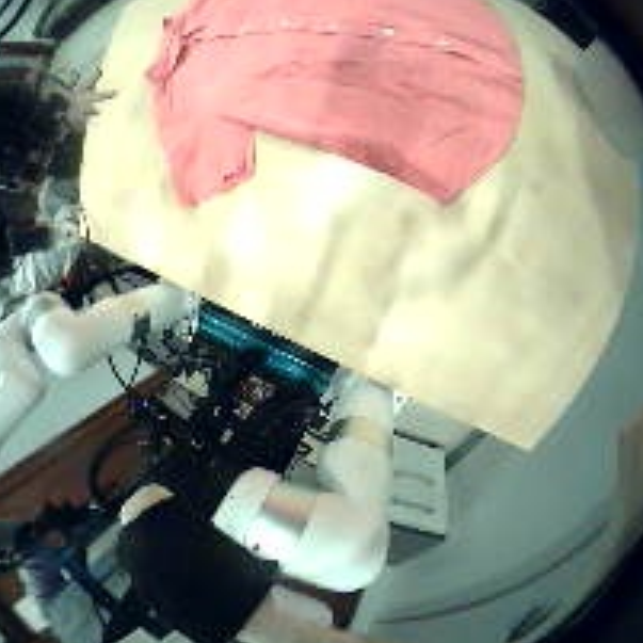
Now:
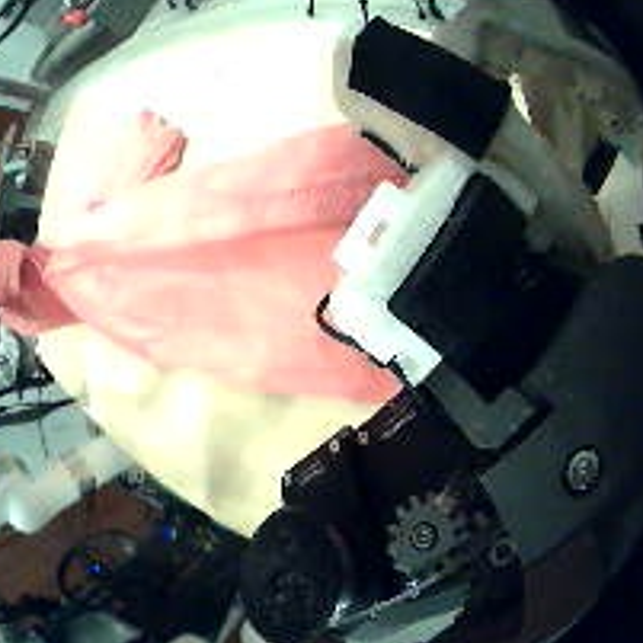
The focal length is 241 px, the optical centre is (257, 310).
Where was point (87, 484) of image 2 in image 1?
[141, 324]
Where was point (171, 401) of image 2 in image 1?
[246, 193]
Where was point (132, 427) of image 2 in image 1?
[198, 246]
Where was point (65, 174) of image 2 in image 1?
[124, 59]
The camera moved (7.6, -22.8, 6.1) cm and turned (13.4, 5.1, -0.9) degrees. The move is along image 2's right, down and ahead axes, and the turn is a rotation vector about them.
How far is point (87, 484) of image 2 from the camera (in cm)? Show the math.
Same point in image 1: (141, 324)
Lens distortion: too large to triangulate
Estimated depth ~ 34.0 cm
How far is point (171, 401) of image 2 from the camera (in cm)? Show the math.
Same point in image 1: (246, 193)
Lens distortion: too large to triangulate
Estimated depth ~ 32.5 cm
